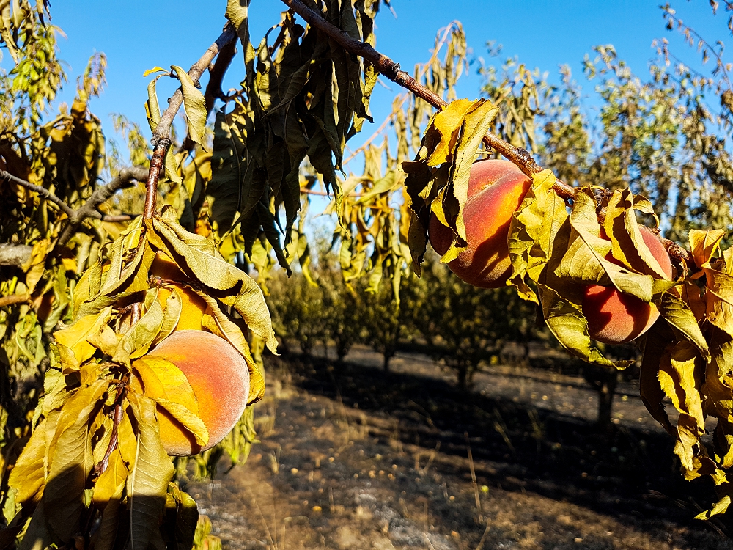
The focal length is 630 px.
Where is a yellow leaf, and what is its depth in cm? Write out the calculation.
Location: (171, 393)
Edges: (142, 357), (208, 440)
Size in pixels = √((208 - 142)² + (440 - 357)²) = 106 px
True size ≈ 5.4 cm
Distance from the camera = focal length · true size / size in pixels = 630 · 5.4 / 106 = 32.1 cm
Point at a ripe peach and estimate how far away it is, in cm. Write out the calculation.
Location: (485, 224)
Edges: (468, 282), (503, 160)
Size in pixels = √((503 - 468)² + (282 - 160)²) = 127 px
True size ≈ 8.0 cm
Distance from the camera = focal length · true size / size in pixels = 630 · 8.0 / 127 = 39.7 cm
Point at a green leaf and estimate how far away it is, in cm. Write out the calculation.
Location: (193, 106)
Edges: (179, 67), (203, 147)
Size in pixels = √((203 - 179)² + (147 - 67)²) = 84 px
True size ≈ 5.0 cm
Distance from the camera = focal length · true size / size in pixels = 630 · 5.0 / 84 = 37.5 cm
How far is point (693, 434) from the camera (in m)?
0.380
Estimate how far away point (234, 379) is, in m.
0.370
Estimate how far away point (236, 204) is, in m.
0.511
